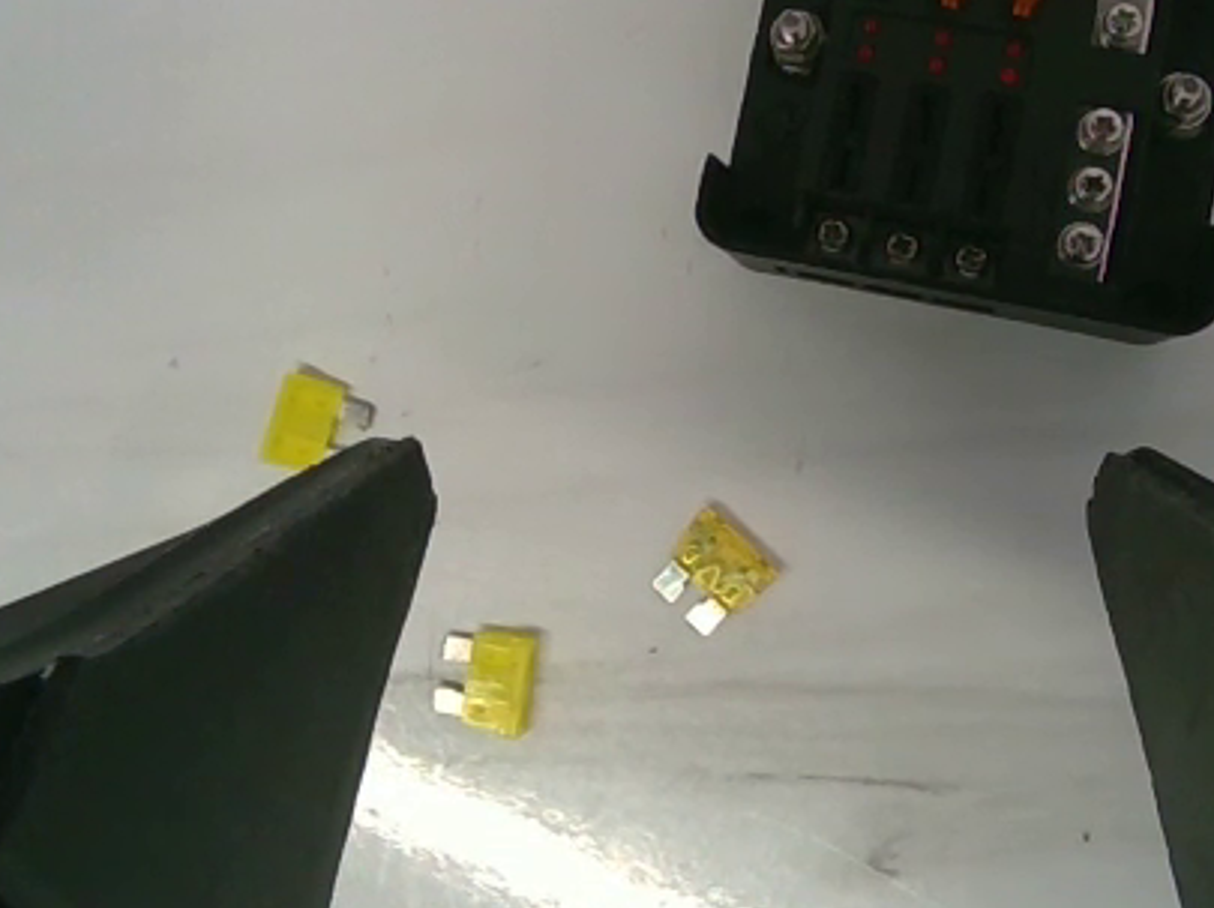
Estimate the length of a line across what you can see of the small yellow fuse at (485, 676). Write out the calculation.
True size ~ 1.8 cm
Opposite edges: (479, 726), (492, 631)
Size in the image = sqrt((492 - 479)**2 + (726 - 631)**2) = 96 px
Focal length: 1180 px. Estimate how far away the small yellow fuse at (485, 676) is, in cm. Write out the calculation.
Distance from the camera = focal length * true size / size in the image = 1180 * 1.8 / 96 = 22.1 cm
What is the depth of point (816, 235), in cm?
21.0
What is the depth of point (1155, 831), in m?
0.214
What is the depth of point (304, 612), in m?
0.111
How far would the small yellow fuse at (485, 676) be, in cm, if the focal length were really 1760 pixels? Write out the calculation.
Distance from the camera = focal length * true size / size in the image = 1760 * 1.8 / 96 = 33.0 cm
